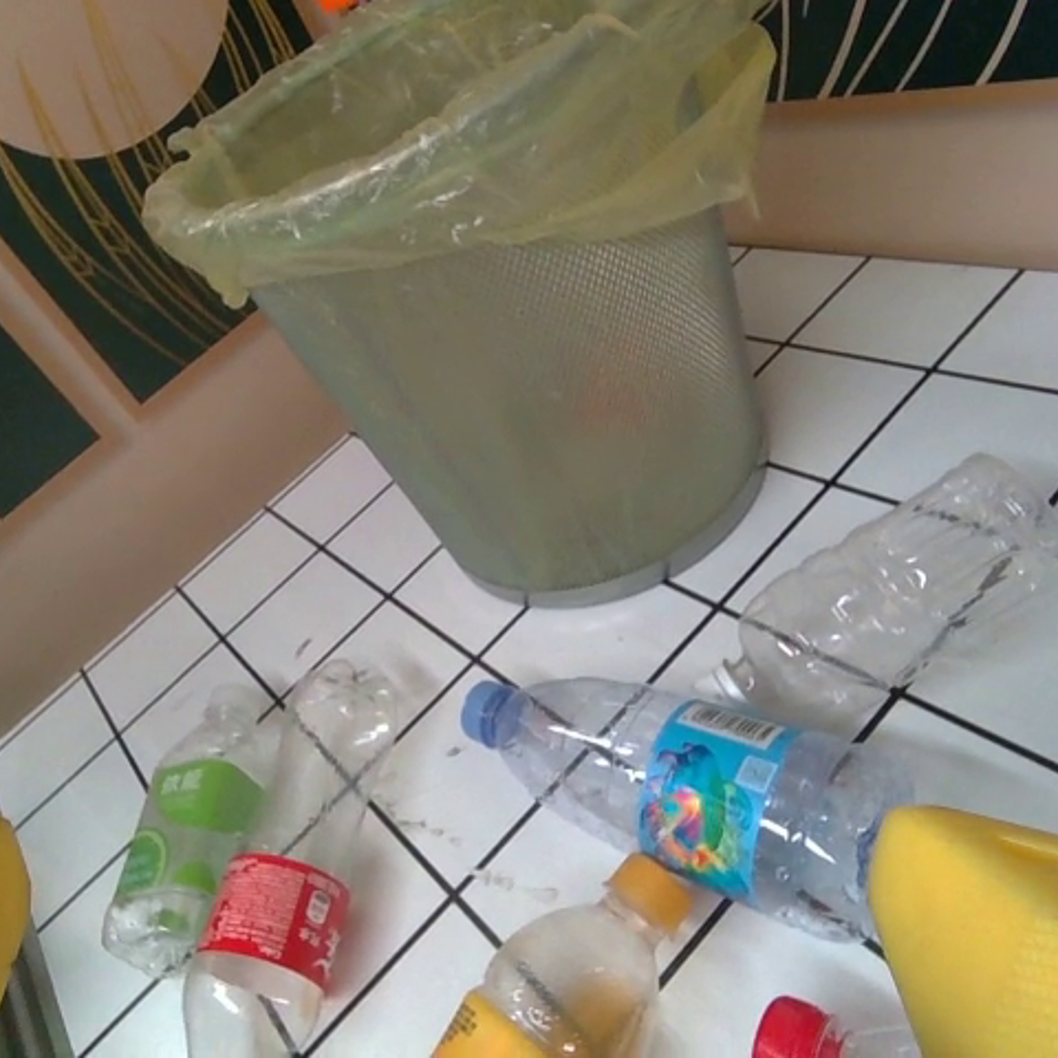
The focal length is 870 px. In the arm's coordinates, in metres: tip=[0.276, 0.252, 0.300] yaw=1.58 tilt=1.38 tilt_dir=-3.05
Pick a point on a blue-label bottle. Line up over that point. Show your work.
Blue-label bottle: pixel (715, 796)
Spot straight below the gripper: below the picture
Error right in the picture ≈ 0.012 m
Error up in the picture ≈ 0.139 m
Picture right, in the arm's axes = (cos(yaw), sin(yaw)) = (cos(1.58), sin(1.58)) = (-0.009, 1.000)
Picture up, in the arm's axes = (-sin(yaw), cos(yaw)) = (-1.000, -0.009)
Move = error right × picture right + error up × picture up = 0.012 × (-0.009, 1.000) + 0.139 × (-1.000, -0.009) = (-0.139, 0.011) m
Goal = tip + move = (0.276, 0.252) + (-0.139, 0.011) = (0.137, 0.263) m
Distance to move = √((-0.139)² + 0.011²) = 0.139 m
Lined up to begin with (within 0.02 m)? 0.139 ≥ 0.02, so no
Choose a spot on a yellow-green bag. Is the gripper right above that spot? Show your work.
Yellow-green bag: pixel (450, 135)
Spot straight below the gripper: below the picture
Error right in the picture ≈ 0.011 m
Error up in the picture ≈ 0.274 m
Picture right, in the arm's axes = (cos(yaw), sin(yaw)) = (cos(1.58), sin(1.58)) = (-0.009, 1.000)
Picture up, in the arm's axes = (-sin(yaw), cos(yaw)) = (-1.000, -0.009)
Move = error right × picture right + error up × picture up = 0.011 × (-0.009, 1.000) + 0.274 × (-1.000, -0.009) = (-0.274, 0.009) m
Goal = tip + move = (0.276, 0.252) + (-0.274, 0.009) = (0.002, 0.261) m
Distance to move = √((-0.274)² + 0.009²) = 0.274 m
Lined up (within 0.02 m)? 0.274 ≥ 0.02, so no
